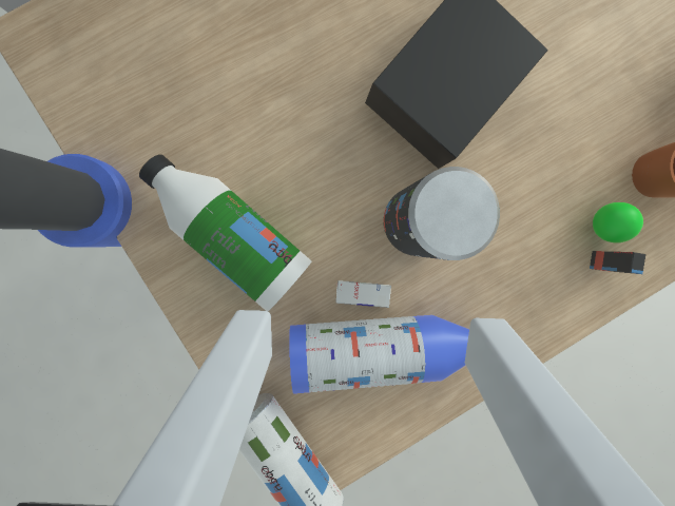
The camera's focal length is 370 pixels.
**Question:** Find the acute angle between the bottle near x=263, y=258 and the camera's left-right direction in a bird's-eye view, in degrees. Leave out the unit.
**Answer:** 42

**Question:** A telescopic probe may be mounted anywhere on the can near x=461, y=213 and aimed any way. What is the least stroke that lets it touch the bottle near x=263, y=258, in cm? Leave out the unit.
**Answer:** 8.2

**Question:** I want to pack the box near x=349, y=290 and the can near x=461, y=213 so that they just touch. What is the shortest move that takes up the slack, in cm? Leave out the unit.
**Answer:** 3.7

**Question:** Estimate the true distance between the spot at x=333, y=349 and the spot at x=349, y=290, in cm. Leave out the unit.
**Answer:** 7.3

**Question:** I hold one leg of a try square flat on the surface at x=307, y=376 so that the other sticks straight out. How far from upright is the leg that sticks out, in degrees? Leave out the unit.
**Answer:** 15

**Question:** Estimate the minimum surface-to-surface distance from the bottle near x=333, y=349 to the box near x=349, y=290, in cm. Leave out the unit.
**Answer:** 1.4

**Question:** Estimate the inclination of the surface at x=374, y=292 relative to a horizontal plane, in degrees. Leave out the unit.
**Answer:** 0

